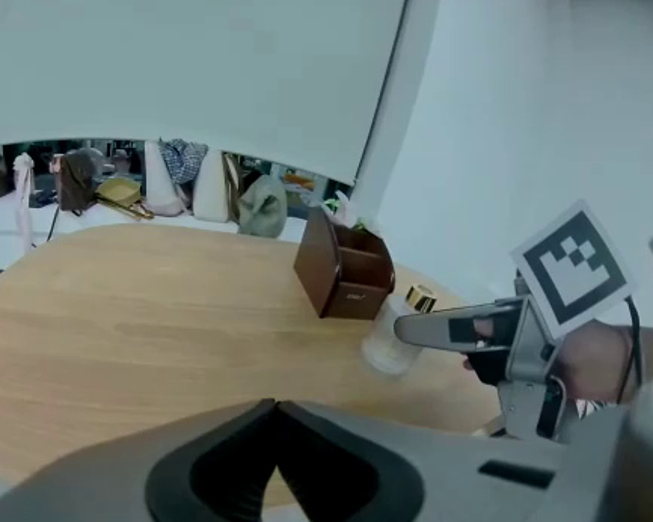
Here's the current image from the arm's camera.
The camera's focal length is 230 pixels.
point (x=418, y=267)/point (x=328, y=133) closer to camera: point (x=328, y=133)
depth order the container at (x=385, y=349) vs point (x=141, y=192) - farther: point (x=141, y=192)
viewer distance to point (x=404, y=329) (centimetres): 20.5
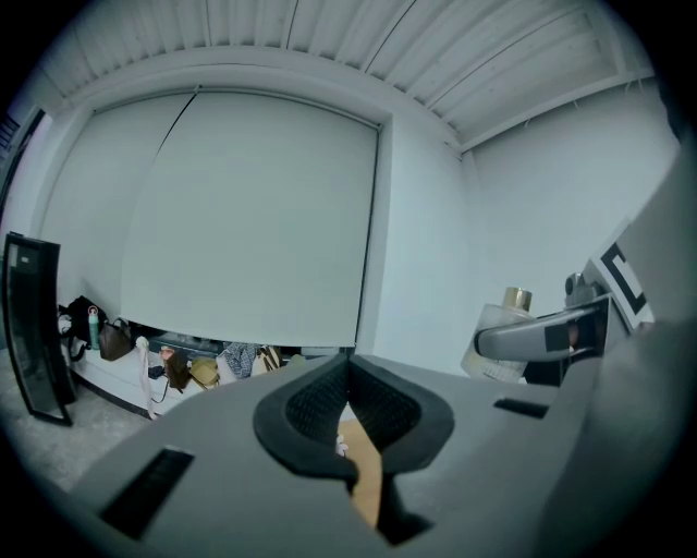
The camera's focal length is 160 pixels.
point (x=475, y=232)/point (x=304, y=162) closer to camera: point (x=304, y=162)
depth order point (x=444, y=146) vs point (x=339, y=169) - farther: point (x=444, y=146)
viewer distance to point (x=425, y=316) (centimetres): 114.5
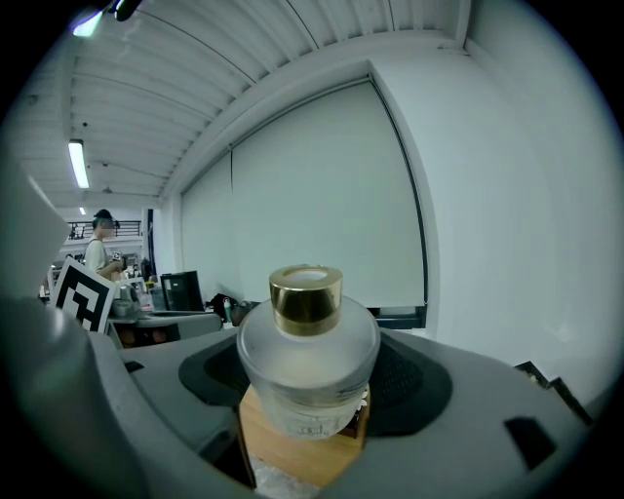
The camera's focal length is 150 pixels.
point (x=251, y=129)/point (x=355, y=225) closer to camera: point (x=355, y=225)
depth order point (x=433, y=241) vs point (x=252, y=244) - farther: point (x=252, y=244)
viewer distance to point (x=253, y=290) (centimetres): 148.1
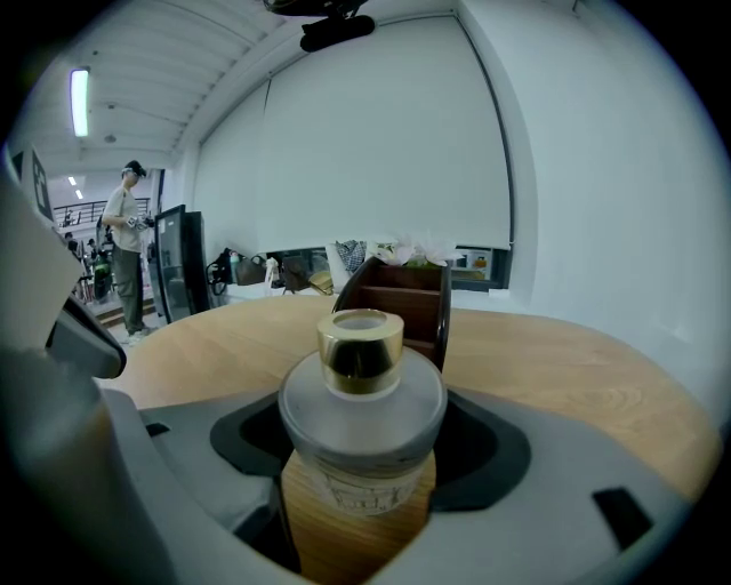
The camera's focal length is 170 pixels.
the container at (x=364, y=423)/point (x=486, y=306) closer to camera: container at (x=364, y=423)
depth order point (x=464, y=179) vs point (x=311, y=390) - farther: point (x=464, y=179)
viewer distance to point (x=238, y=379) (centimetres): 15.6
